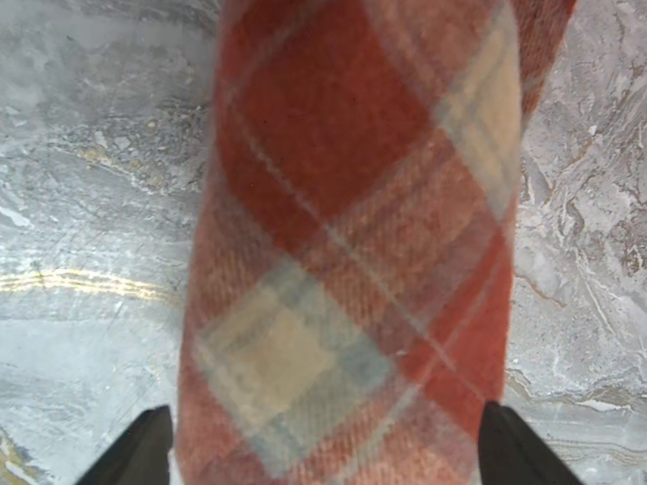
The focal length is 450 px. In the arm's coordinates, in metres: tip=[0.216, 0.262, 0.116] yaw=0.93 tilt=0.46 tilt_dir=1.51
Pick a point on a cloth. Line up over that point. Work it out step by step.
Cloth: pixel (371, 318)
Going straight down, the gripper lands at: (300, 363)
Offset right in the image: about 0.019 m
Offset up in the image: about 0.009 m
Image right, in the arm's axes = (cos(yaw), sin(yaw)) = (cos(0.93), sin(0.93)) = (0.598, 0.802)
Image up, in the arm's axes = (-sin(yaw), cos(yaw)) = (-0.802, 0.598)
Move = offset right * image right + offset up * image up = 0.019 * (0.598, 0.802) + 0.009 * (-0.802, 0.598) = (0.004, 0.021) m
New position = tip + move = (0.216, 0.262) + (0.004, 0.021) = (0.220, 0.283) m
Length of the move = sqrt(0.004^2 + 0.021^2) = 0.021 m
Lined up before the move (within 0.02 m)? 0.021 >= 0.02, so no
